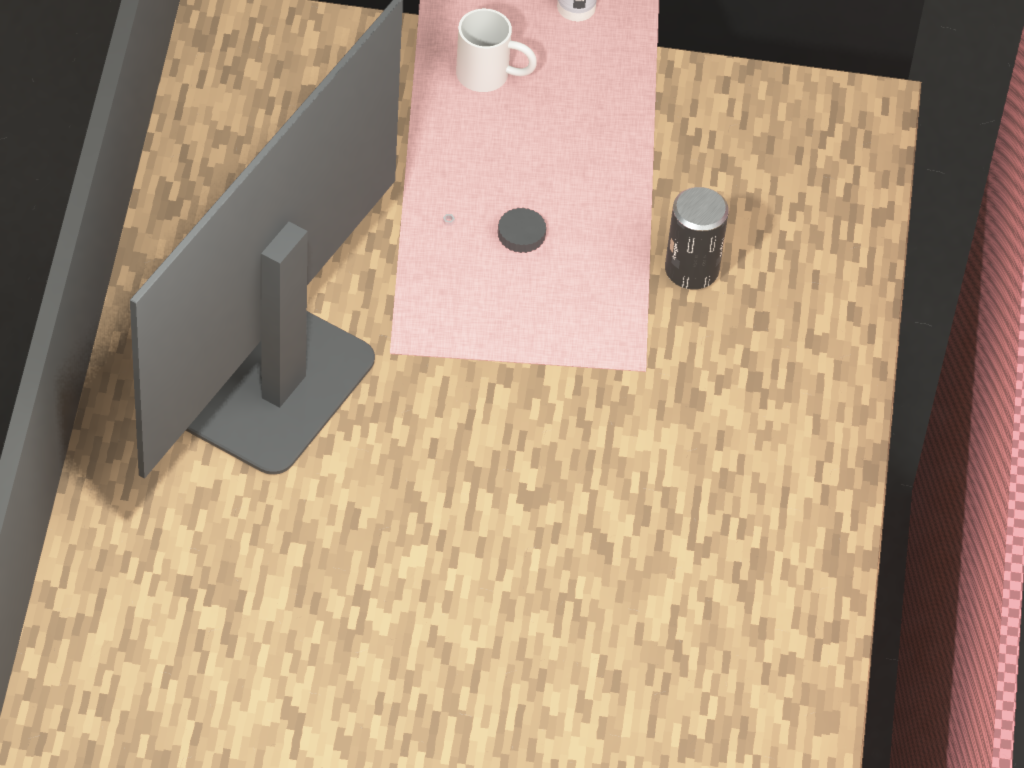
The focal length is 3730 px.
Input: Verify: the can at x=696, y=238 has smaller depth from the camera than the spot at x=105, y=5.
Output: yes
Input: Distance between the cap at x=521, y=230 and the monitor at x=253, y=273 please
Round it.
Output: 0.5 m
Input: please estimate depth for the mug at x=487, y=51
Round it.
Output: 4.6 m
